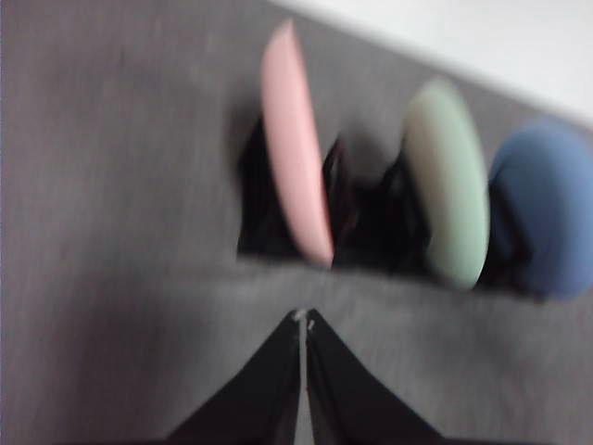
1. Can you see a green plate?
yes
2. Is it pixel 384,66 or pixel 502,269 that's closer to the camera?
pixel 502,269
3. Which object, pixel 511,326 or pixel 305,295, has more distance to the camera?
pixel 511,326
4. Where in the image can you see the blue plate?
547,218
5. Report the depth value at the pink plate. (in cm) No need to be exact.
29
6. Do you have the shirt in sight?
no
